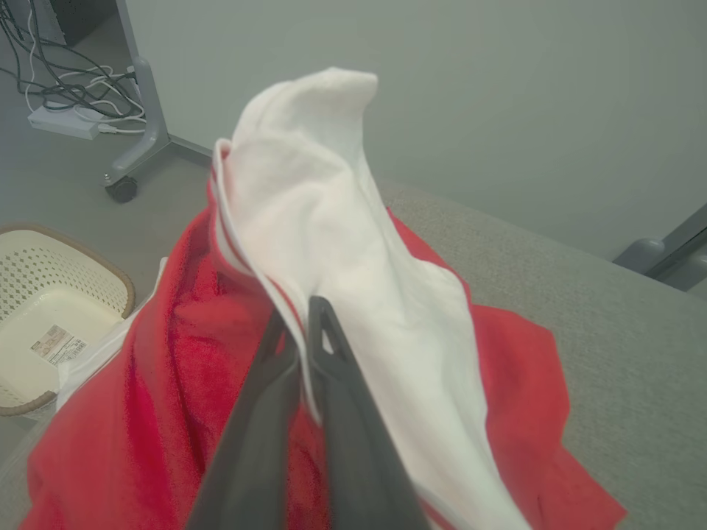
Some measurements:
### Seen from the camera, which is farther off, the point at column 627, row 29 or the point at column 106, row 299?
the point at column 106, row 299

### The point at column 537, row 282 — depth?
30.0 centimetres

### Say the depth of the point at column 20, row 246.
52.0 centimetres

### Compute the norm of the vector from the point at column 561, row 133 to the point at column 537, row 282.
32.0 centimetres

